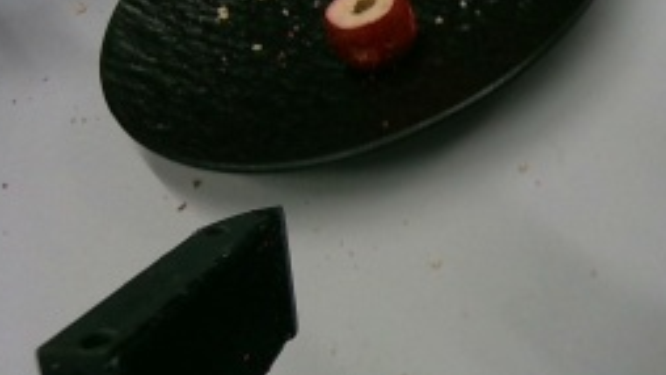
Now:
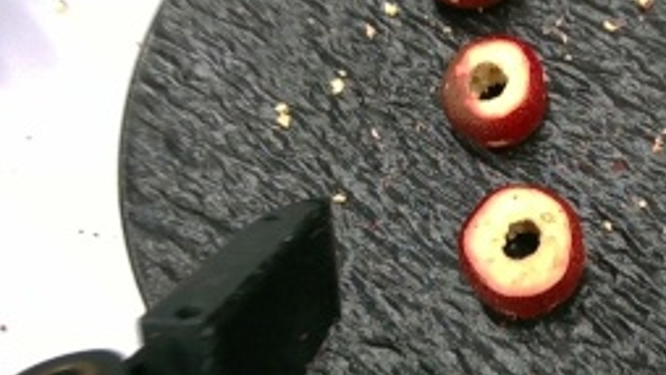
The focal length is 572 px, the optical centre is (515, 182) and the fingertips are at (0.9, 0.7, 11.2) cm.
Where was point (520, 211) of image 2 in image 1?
out of view
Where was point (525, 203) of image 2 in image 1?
out of view
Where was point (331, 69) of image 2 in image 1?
out of view
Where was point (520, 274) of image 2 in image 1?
[360, 18]
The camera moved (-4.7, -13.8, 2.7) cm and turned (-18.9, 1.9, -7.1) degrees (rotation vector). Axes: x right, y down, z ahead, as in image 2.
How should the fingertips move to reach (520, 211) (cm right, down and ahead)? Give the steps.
Same point in image 1: out of view, so can't triangulate
Depth by eye ≈ 13.5 cm
Right of the camera = (x − centre x) × depth / focal length = (520 − 515) × 13.5 / 572 = 0.1 cm
Down from the camera = (y − centre y) × depth / focal length = (211 − 182) × 13.5 / 572 = 0.7 cm
From the fingertips = (right, down, depth) − fingertips = (0.1, 0.7, 13.5) − (0.9, 0.7, 11.2) = (-0.8, 0.0, 2.3) cm
Would the fingertips close on that exact spot? no
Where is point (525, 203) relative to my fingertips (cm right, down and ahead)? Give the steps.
Same point in image 1: out of view, so can't triangulate
Depth by eye ≈ 13.5 cm
Right of the camera = (x − centre x) × depth / focal length = (525 − 515) × 13.5 / 572 = 0.2 cm
Down from the camera = (y − centre y) × depth / focal length = (203 − 182) × 13.5 / 572 = 0.5 cm
From the fingertips = (right, down, depth) − fingertips = (0.2, 0.5, 13.5) − (0.9, 0.7, 11.2) = (-0.7, -0.2, 2.3) cm
Would the fingertips close on that exact spot? no
